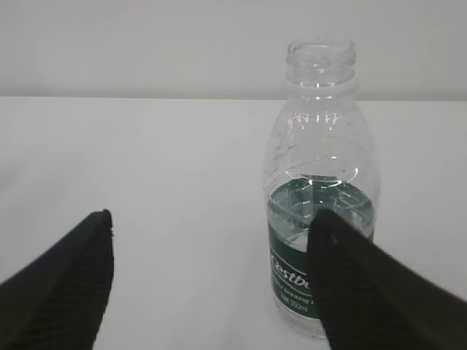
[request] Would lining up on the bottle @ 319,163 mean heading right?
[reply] Yes
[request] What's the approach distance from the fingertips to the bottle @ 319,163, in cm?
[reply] About 6.3 centimeters
